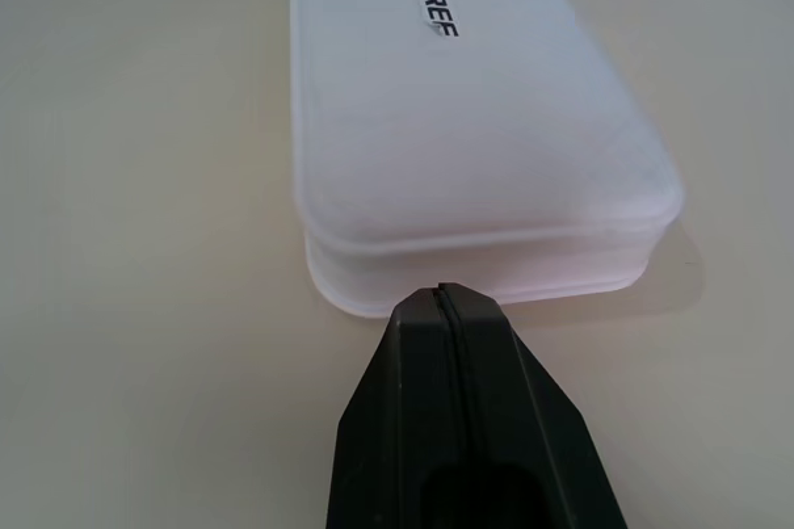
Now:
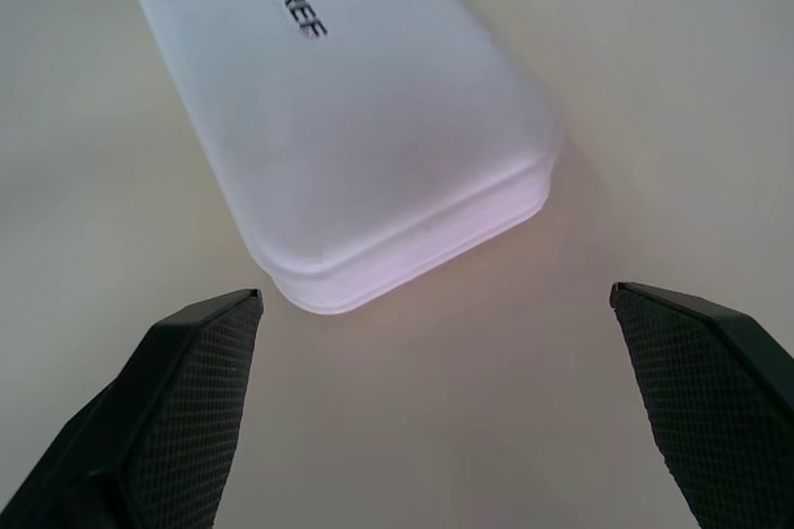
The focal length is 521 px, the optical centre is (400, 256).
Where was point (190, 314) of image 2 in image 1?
on the gripper
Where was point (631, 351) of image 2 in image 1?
on the gripper
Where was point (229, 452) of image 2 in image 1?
on the gripper
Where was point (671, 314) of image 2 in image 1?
on the gripper
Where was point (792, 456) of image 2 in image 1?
on the gripper
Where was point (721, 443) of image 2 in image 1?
on the gripper
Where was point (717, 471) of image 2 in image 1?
on the gripper
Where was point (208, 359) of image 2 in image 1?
on the gripper
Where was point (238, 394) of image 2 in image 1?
on the gripper
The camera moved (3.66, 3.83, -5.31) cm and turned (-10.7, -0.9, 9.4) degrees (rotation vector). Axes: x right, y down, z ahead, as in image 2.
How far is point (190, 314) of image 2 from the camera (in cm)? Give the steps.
Match in image 1: it moves with the camera, so can't triangulate
Depth by eye ~ 8.0 cm
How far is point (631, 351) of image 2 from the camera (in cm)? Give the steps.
Match in image 1: it moves with the camera, so can't triangulate
Depth by eye ~ 9.5 cm
